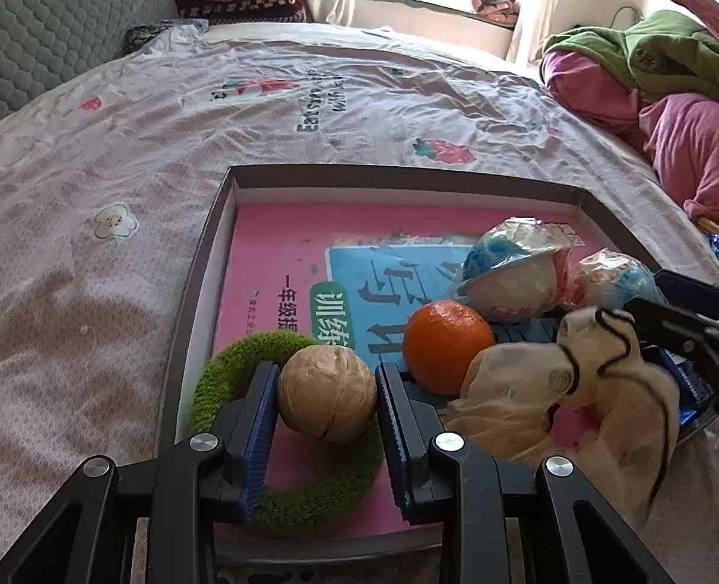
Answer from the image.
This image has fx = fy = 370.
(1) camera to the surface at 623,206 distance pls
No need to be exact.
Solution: 14 inches
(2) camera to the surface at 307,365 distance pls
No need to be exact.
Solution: 4 inches
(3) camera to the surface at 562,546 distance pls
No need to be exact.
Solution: 2 inches
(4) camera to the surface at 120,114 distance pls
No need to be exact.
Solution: 13 inches
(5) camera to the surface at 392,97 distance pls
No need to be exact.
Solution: 18 inches
